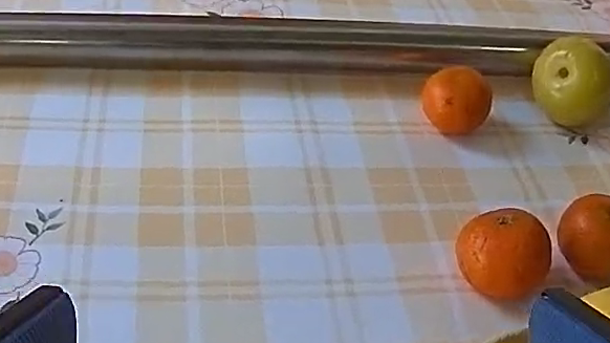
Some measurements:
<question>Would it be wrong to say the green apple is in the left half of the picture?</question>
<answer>yes</answer>
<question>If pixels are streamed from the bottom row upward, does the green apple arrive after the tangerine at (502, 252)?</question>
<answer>yes</answer>
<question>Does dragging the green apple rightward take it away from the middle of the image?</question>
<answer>yes</answer>
